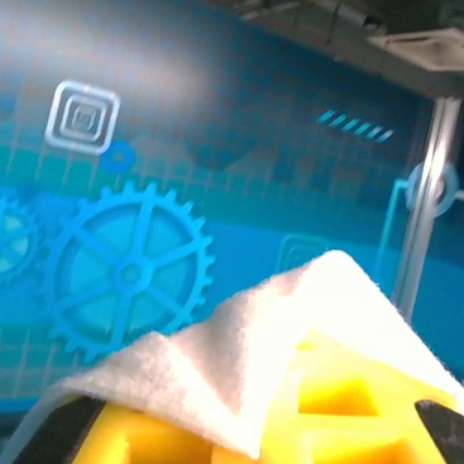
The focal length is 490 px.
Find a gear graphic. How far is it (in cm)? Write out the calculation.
Position in the image: (127, 272)
Edges: (41, 295), (207, 235)
Apparent size = sqrt((207 - 41)**2 + (295 - 235)**2) = 177 px
Actual size ~ 26.7 cm
Depth = focal length * actual size / apparent size = 490 * 26.7 / 177 = 73.9 cm
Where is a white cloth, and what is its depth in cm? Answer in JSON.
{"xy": [207, 378], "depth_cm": 7.0}
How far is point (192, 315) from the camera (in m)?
0.827
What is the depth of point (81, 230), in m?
0.716
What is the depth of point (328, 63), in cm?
90.8
